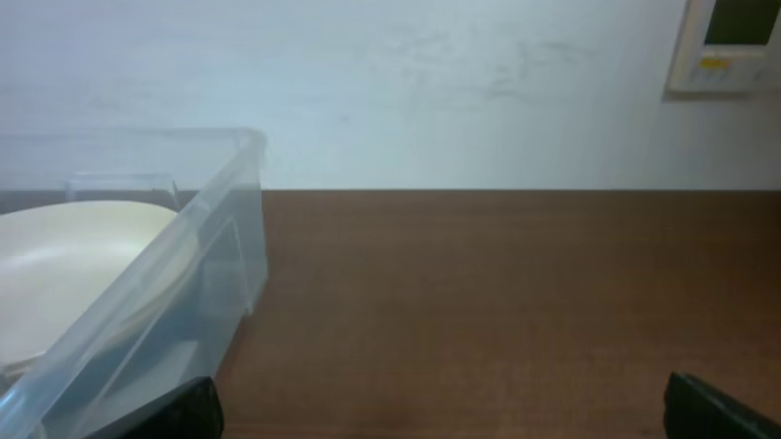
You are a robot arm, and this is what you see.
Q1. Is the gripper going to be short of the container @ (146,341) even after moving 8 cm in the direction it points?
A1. Yes

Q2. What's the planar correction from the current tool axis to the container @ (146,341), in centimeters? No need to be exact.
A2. To line the gripper up with the container @ (146,341) in its own frame, it should move 15 cm left and 7 cm down.

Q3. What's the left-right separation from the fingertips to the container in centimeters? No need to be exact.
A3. Centering the tool tip on the container calls for a sideways translation of 15 cm left.

